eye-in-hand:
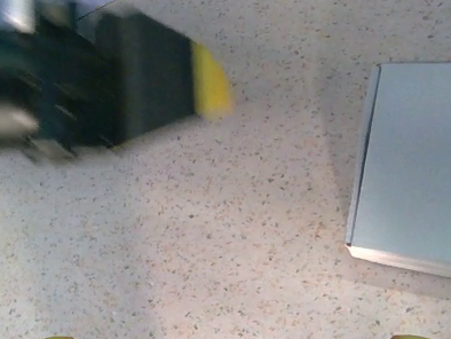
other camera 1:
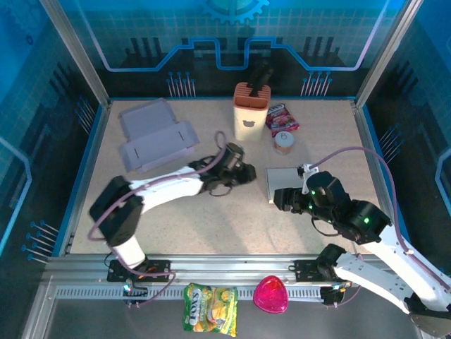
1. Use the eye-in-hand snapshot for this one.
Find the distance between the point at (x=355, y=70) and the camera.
Around 0.353 m.
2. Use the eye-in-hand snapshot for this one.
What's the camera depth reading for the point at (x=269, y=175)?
Around 0.350 m.
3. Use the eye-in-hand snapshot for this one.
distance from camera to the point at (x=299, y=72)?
Around 0.373 m.
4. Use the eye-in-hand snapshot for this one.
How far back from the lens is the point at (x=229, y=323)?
Around 0.321 m.
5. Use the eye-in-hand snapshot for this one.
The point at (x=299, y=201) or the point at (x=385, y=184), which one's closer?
The point at (x=385, y=184).
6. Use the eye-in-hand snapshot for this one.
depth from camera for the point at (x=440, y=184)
Around 0.270 m.
